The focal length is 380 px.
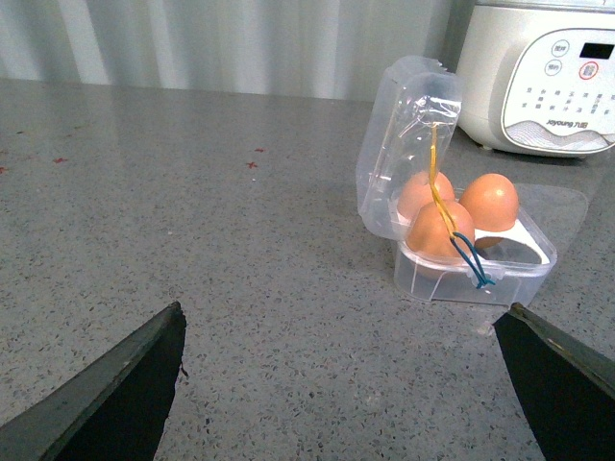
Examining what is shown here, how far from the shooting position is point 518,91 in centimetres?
44.3

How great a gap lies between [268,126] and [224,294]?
0.38 meters

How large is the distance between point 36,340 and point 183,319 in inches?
6.66

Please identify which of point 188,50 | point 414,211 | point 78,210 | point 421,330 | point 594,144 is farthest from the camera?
point 188,50

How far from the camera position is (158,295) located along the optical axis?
0.817ft

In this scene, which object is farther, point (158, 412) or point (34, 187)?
point (34, 187)

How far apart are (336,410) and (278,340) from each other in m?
0.05

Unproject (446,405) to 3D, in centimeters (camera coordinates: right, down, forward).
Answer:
(7.0, 8.6, 19.2)

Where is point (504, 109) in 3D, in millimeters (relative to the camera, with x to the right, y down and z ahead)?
(238, -152, 457)

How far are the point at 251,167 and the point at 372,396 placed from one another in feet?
0.99

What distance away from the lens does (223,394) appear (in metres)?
0.19

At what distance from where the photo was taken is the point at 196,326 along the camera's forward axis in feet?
0.75

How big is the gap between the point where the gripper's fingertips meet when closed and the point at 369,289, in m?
0.17

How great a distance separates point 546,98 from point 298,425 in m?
0.46

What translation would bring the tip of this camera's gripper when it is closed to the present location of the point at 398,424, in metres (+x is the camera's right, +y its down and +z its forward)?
(0.035, 0.069, 0.081)

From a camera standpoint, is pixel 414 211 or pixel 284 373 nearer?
pixel 284 373

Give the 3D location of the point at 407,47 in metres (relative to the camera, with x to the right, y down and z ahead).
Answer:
(0.182, -0.341, 0.688)

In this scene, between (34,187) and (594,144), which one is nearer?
(34,187)

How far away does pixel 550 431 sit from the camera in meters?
0.08

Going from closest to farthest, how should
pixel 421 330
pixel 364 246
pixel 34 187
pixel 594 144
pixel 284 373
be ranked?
pixel 284 373, pixel 421 330, pixel 364 246, pixel 34 187, pixel 594 144

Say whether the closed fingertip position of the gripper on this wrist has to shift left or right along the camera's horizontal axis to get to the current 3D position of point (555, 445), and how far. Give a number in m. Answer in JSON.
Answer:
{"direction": "right", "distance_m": 0.045}

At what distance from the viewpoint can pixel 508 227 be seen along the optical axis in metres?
0.28

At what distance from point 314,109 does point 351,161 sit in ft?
0.85

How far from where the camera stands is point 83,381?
0.229ft

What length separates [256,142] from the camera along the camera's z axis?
1.660 feet

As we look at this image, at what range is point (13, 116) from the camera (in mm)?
556

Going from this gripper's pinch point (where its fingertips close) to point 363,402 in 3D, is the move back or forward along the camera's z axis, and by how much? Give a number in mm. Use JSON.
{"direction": "forward", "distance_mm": 90}
